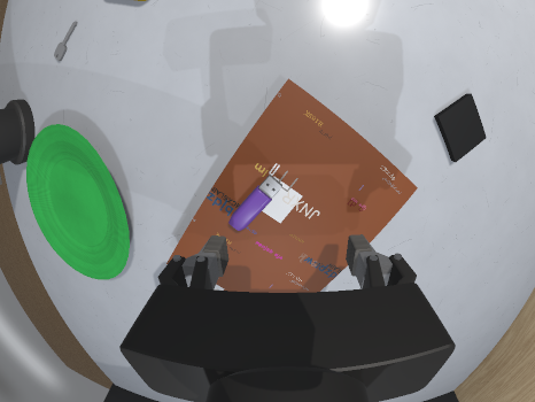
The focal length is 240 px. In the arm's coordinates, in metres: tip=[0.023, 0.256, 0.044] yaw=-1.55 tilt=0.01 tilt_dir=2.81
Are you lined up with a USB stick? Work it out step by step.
USB stick: pixel (255, 203)
Going straight down, the gripper lands at: (287, 226)
Gap right in the picture ≈ -0.023 m
Gap up in the picture ≈ 0.023 m
Picture right, in the arm's axes = (cos(yaw), sin(yaw)) = (cos(-1.55), sin(-1.55)) = (0.021, -1.000)
Picture up, in the arm's axes = (-sin(yaw), cos(yaw)) = (1.000, 0.021)
Move = gap right × picture right + gap up × picture up = -0.023 × (0.021, -1.000) + 0.023 × (1.000, 0.021) = (0.023, 0.023) m
New position = tip + move = (0.023, 0.256) + (0.023, 0.023) = (0.046, 0.279) m
Length of the move = √(0.023² + 0.023²) = 0.033 m
Lined up (within 0.02 m)? 0.033 ≥ 0.02, so no
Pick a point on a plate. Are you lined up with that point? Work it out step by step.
Plate: pixel (77, 202)
Going straight down, the gripper lands at: (287, 226)
Gap right in the picture ≈ -0.246 m
Gap up in the picture ≈ 0.004 m
Picture right, in the arm's axes = (cos(yaw), sin(yaw)) = (cos(-1.55), sin(-1.55)) = (0.021, -1.000)
Picture up, in the arm's axes = (-sin(yaw), cos(yaw)) = (1.000, 0.021)
Move = gap right × picture right + gap up × picture up = -0.246 × (0.021, -1.000) + 0.004 × (1.000, 0.021) = (-0.001, 0.246) m
New position = tip + move = (0.023, 0.256) + (-0.001, 0.246) = (0.022, 0.502) m
Length of the move = √((-0.001)² + 0.246²) = 0.246 m
Lined up (within 0.02 m)? 0.246 ≥ 0.02, so no
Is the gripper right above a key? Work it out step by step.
Key: pixel (62, 46)
Going straight down, the gripper lands at: (287, 226)
Gap right in the picture ≈ -0.247 m
Gap up in the picture ≈ 0.188 m
Picture right, in the arm's axes = (cos(yaw), sin(yaw)) = (cos(-1.55), sin(-1.55)) = (0.021, -1.000)
Picture up, in the arm's axes = (-sin(yaw), cos(yaw)) = (1.000, 0.021)
Move = gap right × picture right + gap up × picture up = -0.247 × (0.021, -1.000) + 0.188 × (1.000, 0.021) = (0.183, 0.251) m
New position = tip + move = (0.023, 0.256) + (0.183, 0.251) = (0.206, 0.507) m
Length of the move = √(0.183² + 0.251²) = 0.311 m
Lined up (within 0.02 m)? 0.311 ≥ 0.02, so no
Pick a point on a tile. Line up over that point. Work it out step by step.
Tile: pixel (460, 126)
Going straight down, the gripper lands at: (287, 226)
Gap right in the picture ≈ 0.162 m
Gap up in the picture ≈ 0.081 m
Picture right, in the arm's axes = (cos(yaw), sin(yaw)) = (cos(-1.55), sin(-1.55)) = (0.021, -1.000)
Picture up, in the arm's axes = (-sin(yaw), cos(yaw)) = (1.000, 0.021)
Move = gap right × picture right + gap up × picture up = 0.162 × (0.021, -1.000) + 0.081 × (1.000, 0.021) = (0.084, -0.160) m
New position = tip + move = (0.023, 0.256) + (0.084, -0.160) = (0.107, 0.096) m
Length of the move = √(0.084² + (-0.160)²) = 0.181 m
Lined up already (within 0.02 m)? 0.181 ≥ 0.02, so no
